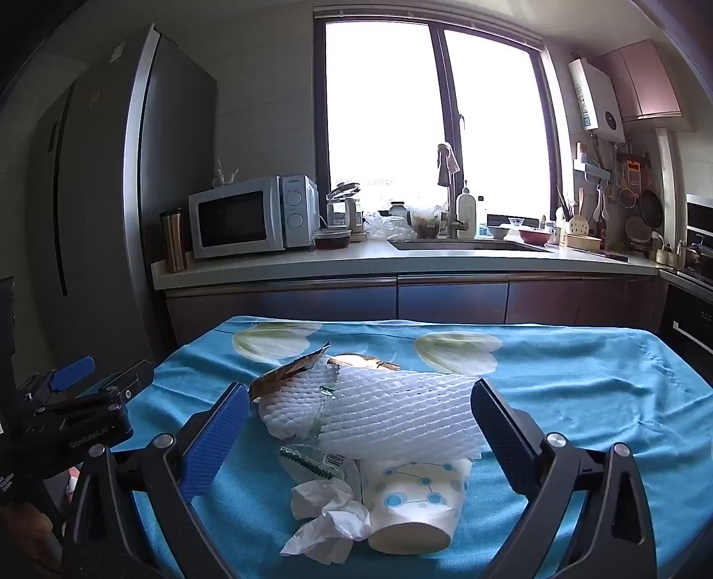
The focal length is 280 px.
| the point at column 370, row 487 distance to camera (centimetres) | 15.7 |
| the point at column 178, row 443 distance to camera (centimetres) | 6.5 |
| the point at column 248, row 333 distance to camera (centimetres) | 47.7 |
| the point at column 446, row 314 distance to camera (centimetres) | 74.4 |
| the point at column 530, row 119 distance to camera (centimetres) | 110.6 |
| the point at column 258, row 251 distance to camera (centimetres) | 85.2 |
